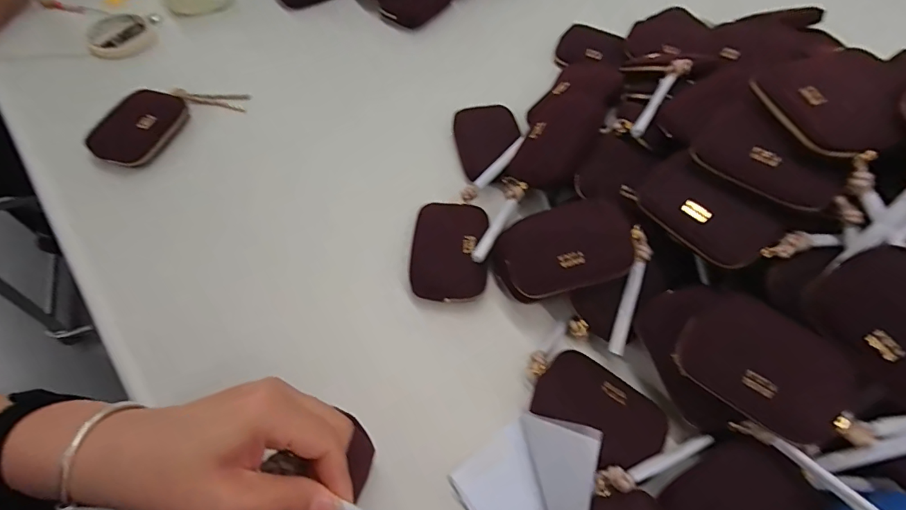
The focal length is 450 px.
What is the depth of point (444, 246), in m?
0.472
